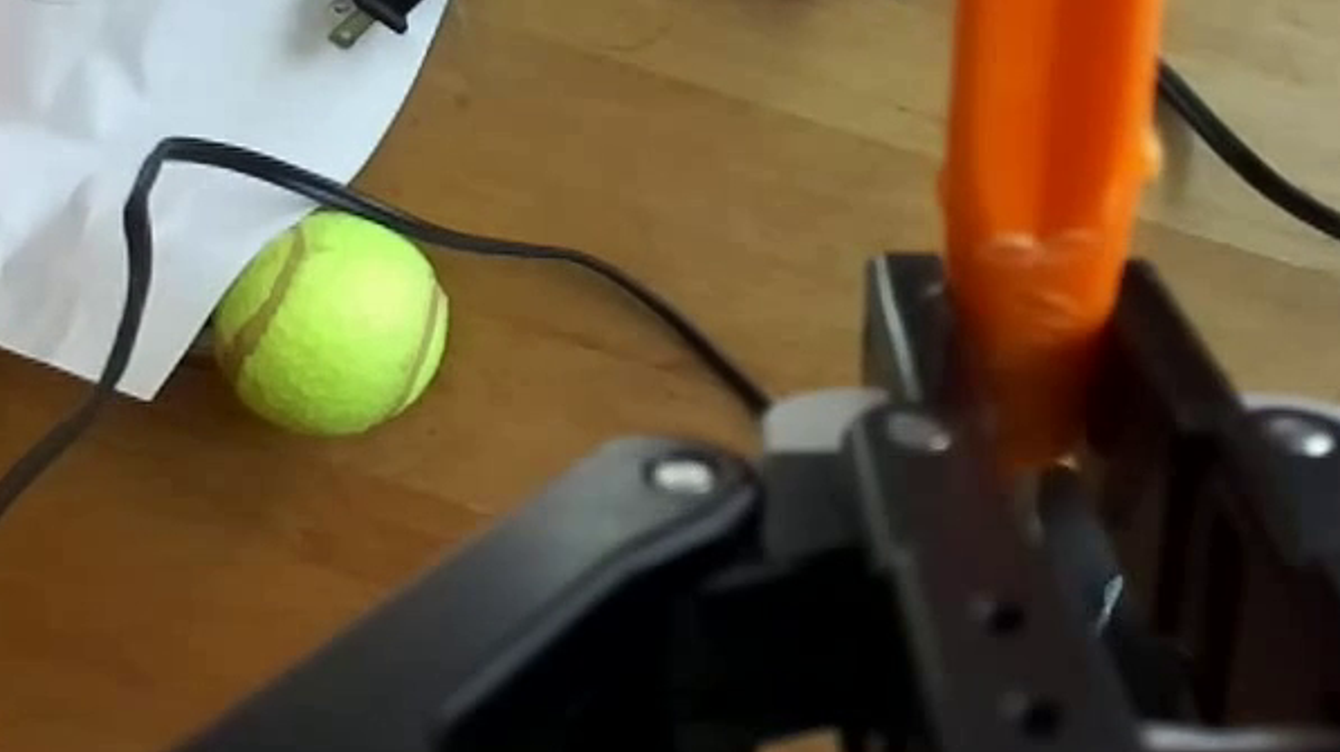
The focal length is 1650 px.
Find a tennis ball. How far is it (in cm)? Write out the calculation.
Pixel: (337, 315)
Opposite edges: (236, 389), (429, 265)
Apparent span = √((429 − 236)² + (389 − 265)²) = 229 px
True span ≈ 6.1 cm
Depth = focal length × true span ÷ apparent span = 1650 × 6.1 ÷ 229 = 44.0 cm
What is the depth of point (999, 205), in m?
0.147
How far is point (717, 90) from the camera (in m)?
0.479
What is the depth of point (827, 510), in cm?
12.6
